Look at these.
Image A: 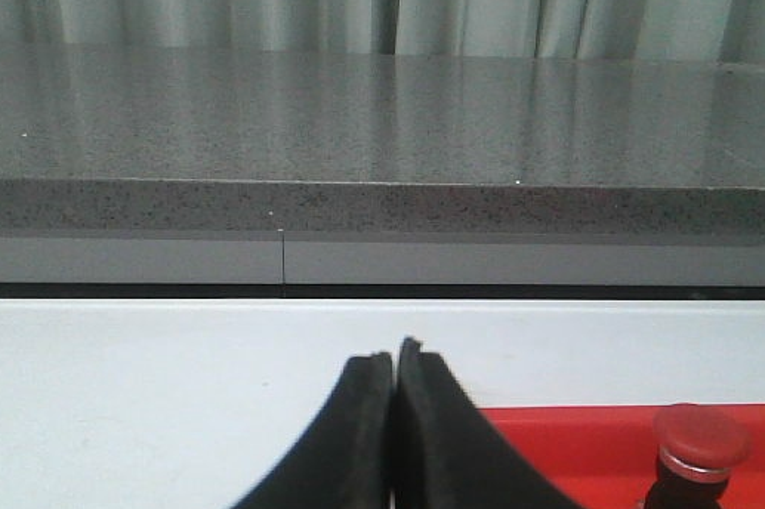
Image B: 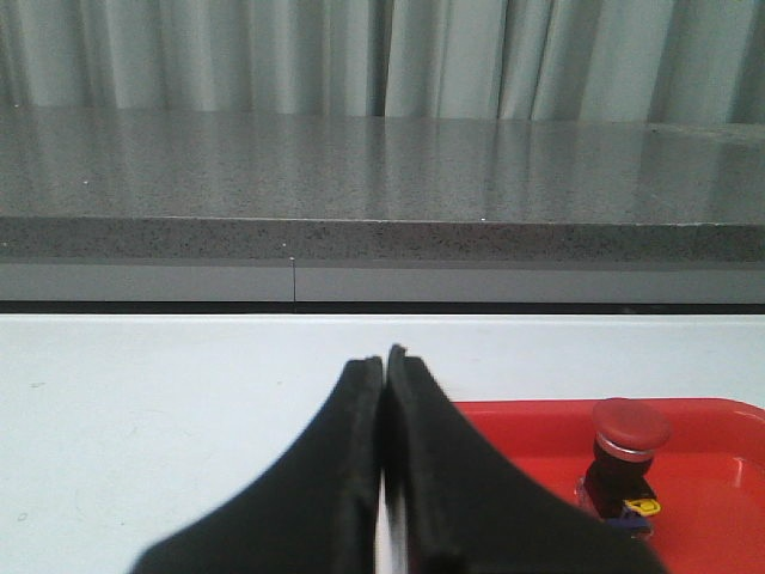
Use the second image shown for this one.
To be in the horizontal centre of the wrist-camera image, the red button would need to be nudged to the left.
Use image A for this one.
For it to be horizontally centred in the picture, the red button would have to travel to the left.
